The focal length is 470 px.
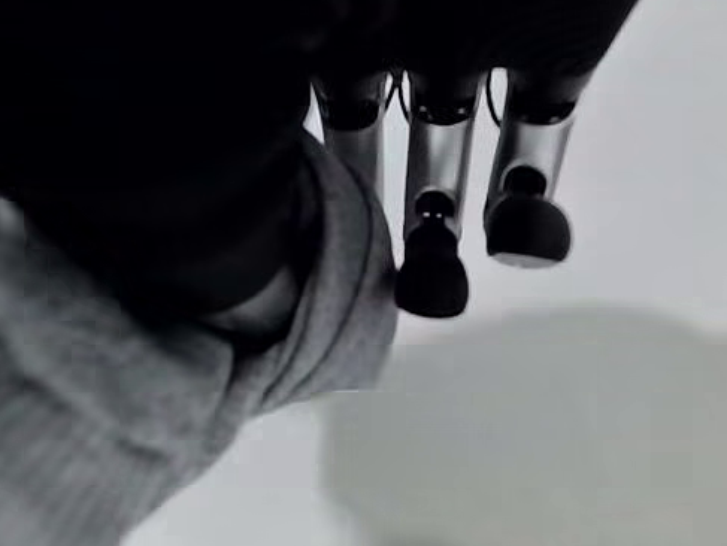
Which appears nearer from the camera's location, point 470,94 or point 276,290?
point 276,290

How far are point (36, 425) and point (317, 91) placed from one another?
0.329 ft

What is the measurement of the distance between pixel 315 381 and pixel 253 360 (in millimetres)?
34

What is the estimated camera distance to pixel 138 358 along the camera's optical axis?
76 mm

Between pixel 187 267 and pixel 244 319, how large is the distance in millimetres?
13

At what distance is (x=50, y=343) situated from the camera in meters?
0.068

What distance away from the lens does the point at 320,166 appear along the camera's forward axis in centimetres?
9.8

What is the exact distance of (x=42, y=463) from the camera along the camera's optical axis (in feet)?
0.215

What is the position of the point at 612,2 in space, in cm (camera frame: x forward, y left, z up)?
(7.8, -4.1, 4.4)

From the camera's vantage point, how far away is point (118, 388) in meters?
0.073

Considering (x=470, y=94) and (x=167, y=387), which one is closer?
(x=167, y=387)

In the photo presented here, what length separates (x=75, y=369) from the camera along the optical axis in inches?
2.72

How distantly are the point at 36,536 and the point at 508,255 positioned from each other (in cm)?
10.0

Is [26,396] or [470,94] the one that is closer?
[26,396]

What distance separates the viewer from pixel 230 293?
8.1 cm

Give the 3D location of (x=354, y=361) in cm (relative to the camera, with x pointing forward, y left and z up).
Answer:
(12.0, 0.2, -2.3)

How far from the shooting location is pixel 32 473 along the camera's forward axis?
0.065 metres

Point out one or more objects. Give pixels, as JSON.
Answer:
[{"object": "shirt", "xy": [50, 408]}]
